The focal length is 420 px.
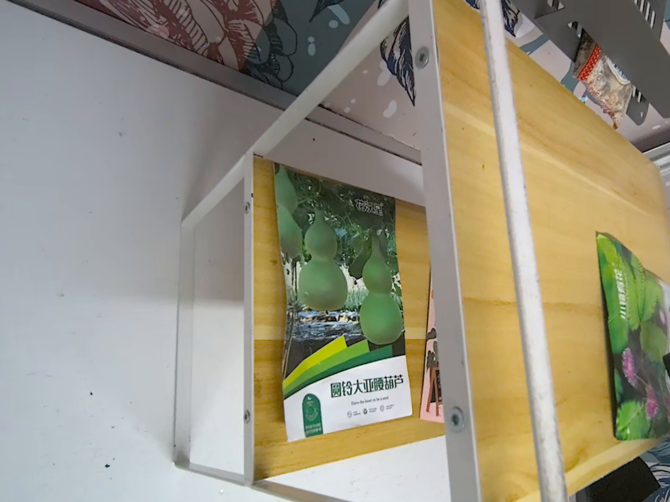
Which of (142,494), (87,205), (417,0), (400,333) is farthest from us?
(87,205)

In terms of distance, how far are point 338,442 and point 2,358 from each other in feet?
0.826

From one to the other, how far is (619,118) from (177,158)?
1.343ft

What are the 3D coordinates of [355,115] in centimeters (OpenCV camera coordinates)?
(3.6, -18.2, 63.4)

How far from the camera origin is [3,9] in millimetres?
419

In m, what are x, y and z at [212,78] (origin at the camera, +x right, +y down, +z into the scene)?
(-0.124, -0.174, 0.517)

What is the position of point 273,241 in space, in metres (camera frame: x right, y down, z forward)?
(-0.035, -0.005, 0.276)

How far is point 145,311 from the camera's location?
41.0 centimetres

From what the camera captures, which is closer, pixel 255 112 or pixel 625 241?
pixel 625 241

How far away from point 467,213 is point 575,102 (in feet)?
0.498

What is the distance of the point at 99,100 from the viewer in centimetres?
43.9

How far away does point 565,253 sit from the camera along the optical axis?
0.622ft

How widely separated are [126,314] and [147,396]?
6.7 cm

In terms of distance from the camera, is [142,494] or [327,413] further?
[142,494]

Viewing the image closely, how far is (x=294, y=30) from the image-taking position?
51.5cm

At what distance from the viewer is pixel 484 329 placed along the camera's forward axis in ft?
0.461

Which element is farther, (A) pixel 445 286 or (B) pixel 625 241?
(B) pixel 625 241

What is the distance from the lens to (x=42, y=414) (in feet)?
1.166

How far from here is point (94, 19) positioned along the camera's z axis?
1.541 ft

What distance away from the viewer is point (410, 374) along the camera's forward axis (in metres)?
0.301

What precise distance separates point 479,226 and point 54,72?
413mm

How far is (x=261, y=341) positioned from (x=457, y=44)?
182 millimetres

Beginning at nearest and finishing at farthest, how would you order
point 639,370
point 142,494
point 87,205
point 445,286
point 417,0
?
point 445,286
point 417,0
point 639,370
point 142,494
point 87,205
